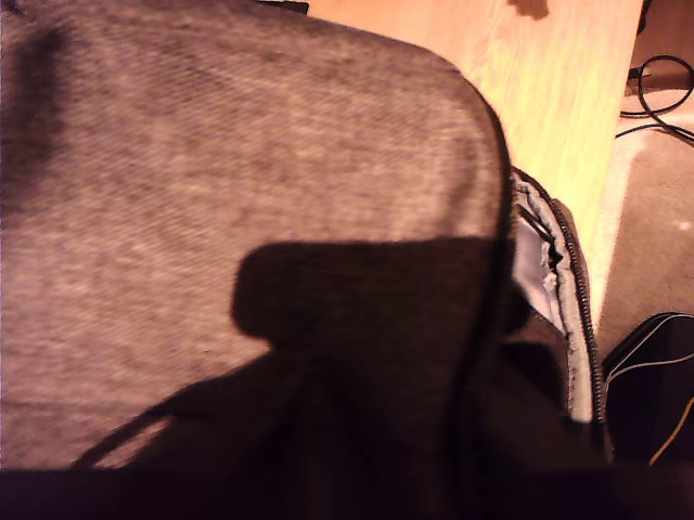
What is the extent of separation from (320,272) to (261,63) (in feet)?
0.132

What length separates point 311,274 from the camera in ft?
0.310

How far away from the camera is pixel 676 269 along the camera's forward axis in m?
0.985

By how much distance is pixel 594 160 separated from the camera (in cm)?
33.7

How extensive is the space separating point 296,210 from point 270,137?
14 mm

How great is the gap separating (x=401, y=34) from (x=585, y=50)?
0.139 m

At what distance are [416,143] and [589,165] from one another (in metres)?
0.287

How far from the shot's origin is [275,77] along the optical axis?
3.59 inches

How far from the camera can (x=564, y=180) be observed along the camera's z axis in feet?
1.108

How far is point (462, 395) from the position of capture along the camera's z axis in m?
0.090

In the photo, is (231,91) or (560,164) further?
(560,164)

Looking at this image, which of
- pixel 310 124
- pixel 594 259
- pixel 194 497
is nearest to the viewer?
pixel 194 497

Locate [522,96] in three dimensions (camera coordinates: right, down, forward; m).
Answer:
(0.123, -0.124, 0.362)

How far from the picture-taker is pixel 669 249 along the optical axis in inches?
39.14

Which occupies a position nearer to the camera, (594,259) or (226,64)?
(226,64)

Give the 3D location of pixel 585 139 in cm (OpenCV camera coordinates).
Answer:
(16.0, -8.8, 34.3)

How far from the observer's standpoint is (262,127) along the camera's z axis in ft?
0.301

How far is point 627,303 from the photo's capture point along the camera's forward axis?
1000mm

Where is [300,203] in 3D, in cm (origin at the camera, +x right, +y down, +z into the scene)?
(-1.0, -1.2, 9.4)

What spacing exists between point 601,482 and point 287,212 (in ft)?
0.217

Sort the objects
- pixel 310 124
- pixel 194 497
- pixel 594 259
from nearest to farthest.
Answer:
pixel 194 497, pixel 310 124, pixel 594 259

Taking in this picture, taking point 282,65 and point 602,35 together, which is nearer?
point 282,65

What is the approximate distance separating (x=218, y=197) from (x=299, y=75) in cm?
2.7
